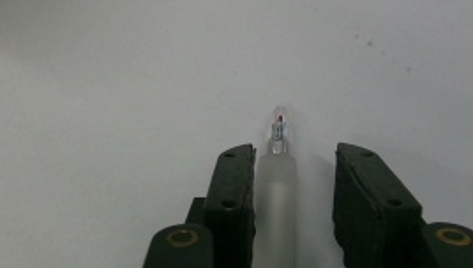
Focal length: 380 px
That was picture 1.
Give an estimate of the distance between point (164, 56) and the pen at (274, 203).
They're about 6.8 cm apart.
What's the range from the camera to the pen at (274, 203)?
About 9.6 cm.
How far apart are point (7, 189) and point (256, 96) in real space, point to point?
Best guess: 8.5 cm.
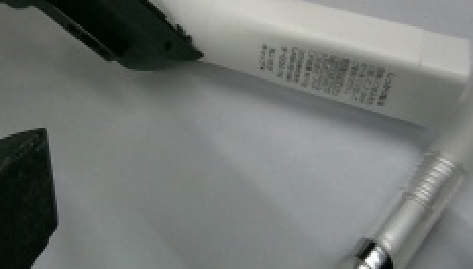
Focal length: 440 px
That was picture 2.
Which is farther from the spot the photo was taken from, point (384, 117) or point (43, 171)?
Point (384, 117).
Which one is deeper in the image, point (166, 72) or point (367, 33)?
It would be point (166, 72).
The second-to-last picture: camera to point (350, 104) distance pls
Looks like 12.0 cm.
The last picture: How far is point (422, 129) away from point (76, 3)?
That's roughly 9.8 cm.
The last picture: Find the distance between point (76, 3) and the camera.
About 10.6 cm.
